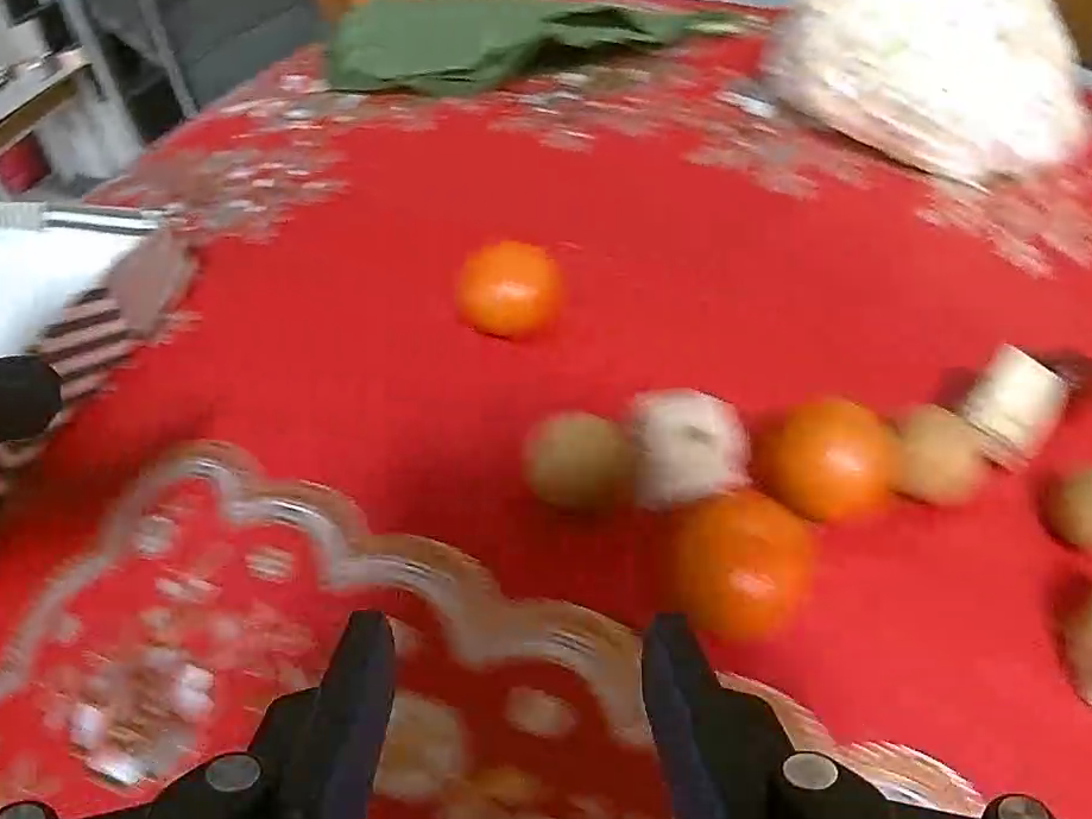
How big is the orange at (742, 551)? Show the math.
True span ≈ 3.3 cm
Edge pixels: (742, 491), (742, 638)
Apparent span = 638 - 491 = 147 px
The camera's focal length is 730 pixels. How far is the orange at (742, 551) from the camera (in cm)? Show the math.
Distance = focal length × true span / apparent span = 730 × 3.3 / 147 = 16.4 cm
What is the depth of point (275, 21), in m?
2.143
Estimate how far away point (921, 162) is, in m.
0.271
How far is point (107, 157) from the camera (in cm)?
215.2
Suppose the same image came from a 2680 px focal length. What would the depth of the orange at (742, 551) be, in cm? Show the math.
Distance = focal length × true span / apparent span = 2680 × 3.3 / 147 = 60.2 cm
